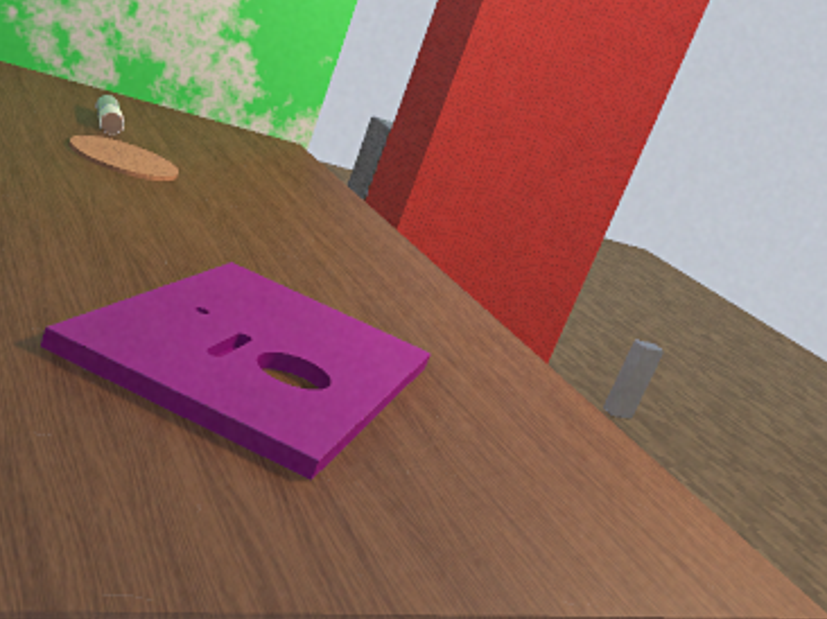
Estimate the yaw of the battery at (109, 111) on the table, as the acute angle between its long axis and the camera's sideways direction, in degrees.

70

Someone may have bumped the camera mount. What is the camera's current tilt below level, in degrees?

17

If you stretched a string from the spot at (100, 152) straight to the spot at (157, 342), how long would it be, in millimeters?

377

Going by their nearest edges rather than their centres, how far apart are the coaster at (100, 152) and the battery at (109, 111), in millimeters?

32

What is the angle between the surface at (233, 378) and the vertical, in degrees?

90

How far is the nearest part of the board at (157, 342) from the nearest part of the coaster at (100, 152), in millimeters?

195

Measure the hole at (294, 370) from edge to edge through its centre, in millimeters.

42

